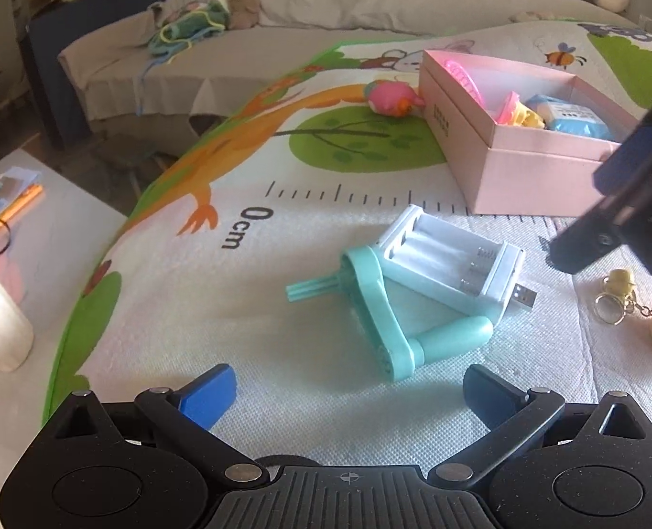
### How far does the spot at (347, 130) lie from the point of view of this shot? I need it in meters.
around 0.321m

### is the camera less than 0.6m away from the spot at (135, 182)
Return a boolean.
false

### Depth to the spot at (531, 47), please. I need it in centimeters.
around 51.3cm

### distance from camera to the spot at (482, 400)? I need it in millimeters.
around 111mm

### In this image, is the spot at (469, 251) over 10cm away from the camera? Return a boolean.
true

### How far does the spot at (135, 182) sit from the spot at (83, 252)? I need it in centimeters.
around 73.1cm

